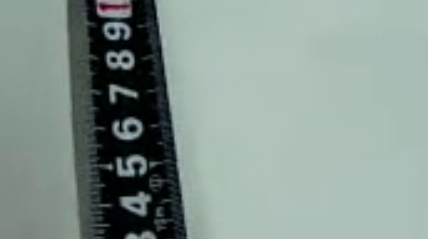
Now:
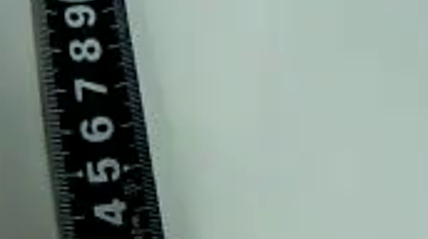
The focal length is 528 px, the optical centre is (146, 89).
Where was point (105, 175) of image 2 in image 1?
[133, 170]
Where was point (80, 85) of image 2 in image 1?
[114, 90]
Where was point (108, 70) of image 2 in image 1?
[140, 79]
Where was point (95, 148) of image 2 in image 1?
[125, 145]
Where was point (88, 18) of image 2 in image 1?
[124, 33]
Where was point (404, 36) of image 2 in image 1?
[403, 74]
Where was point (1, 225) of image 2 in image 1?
[21, 223]
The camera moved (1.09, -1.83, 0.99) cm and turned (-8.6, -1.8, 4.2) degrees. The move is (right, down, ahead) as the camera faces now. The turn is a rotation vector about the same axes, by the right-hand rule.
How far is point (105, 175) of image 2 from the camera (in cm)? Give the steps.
Match in image 1: (133, 170)
Lens distortion: small
With the camera's turn undone = (133, 170) rotated by (8.6, 1.8, -4.2) degrees = (153, 90)
Disparity in y = 90 − 175 = -85 px
Pixels from centre = 90 − 89 = 1 px
Depth = (focal length × move down − pixels from centre × move ahead) ÷ disparity = (528 × (-1.83) − 1 × 0.99) ÷ (-85) = (-966.24 − 0.99) ÷ (-85) = -967.23 ÷ (-85) = 11.4 cm
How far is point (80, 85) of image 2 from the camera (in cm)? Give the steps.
Match in image 1: (114, 90)
Lens distortion: small
With the camera's turn undone = (114, 90) rotated by (8.6, 1.8, -4.2) degrees = (128, 12)
Disparity in y = 12 − 85 = -73 px
Pixels from centre = 12 − 89 = -77 px
Depth = (focal length × move down − pixels from centre × move ahead) ÷ disparity = (528 × (-1.83) − (-77) × 0.99) ÷ (-73) = (-966.24 − (-76.23)) ÷ (-73) = -890.01 ÷ (-73) = 12.2 cm
